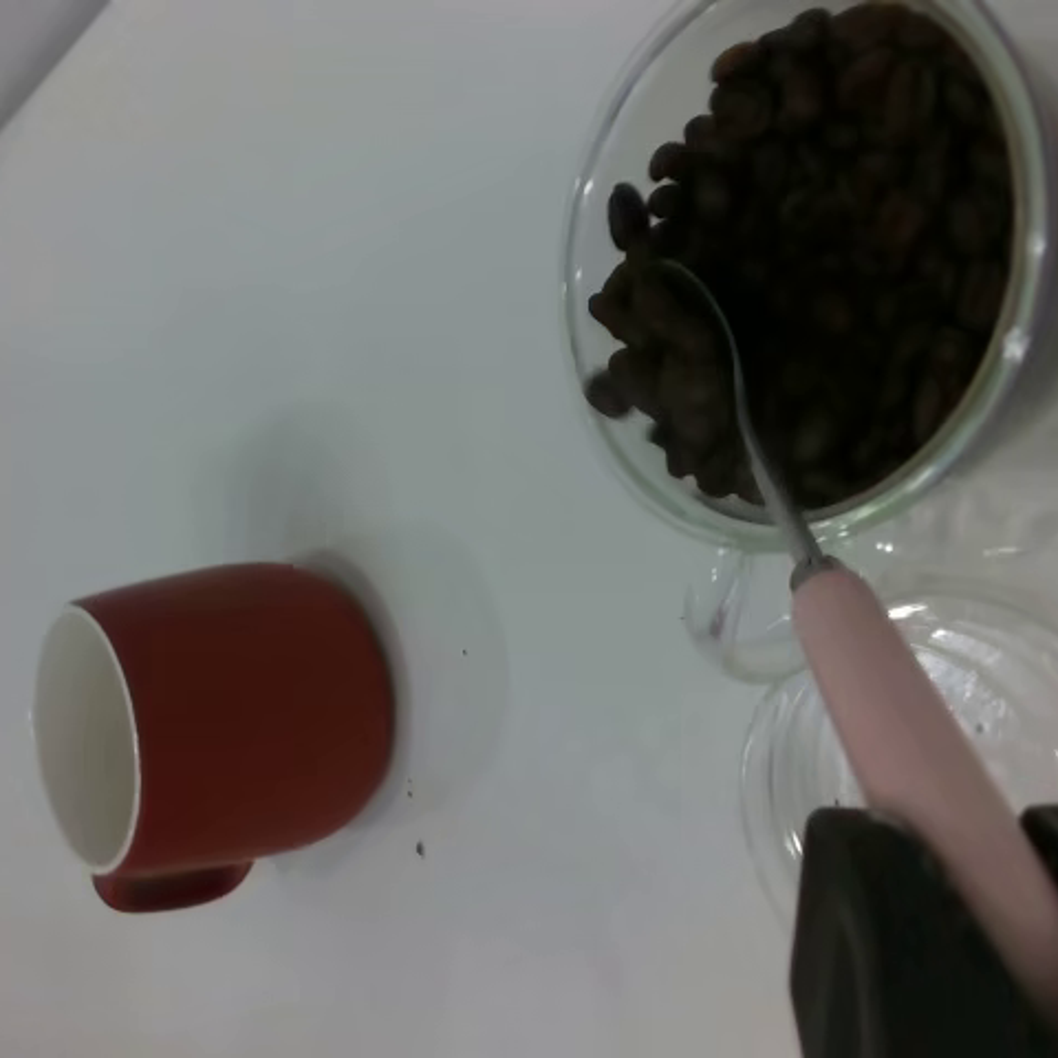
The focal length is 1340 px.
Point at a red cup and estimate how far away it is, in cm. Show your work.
Location: (217, 710)
Edges: (42, 775), (391, 688)
Span in the image = sqrt((391 - 42)^2 + (775 - 688)^2) = 360 px
Real span: about 11.0 cm
Depth = focal length * real span / span in the image = 1340 * 11.0 / 360 = 40.9 cm
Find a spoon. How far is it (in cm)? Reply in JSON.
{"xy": [915, 765], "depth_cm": 12.6}
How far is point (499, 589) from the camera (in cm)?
37.1
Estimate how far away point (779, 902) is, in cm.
30.5
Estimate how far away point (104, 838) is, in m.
0.40
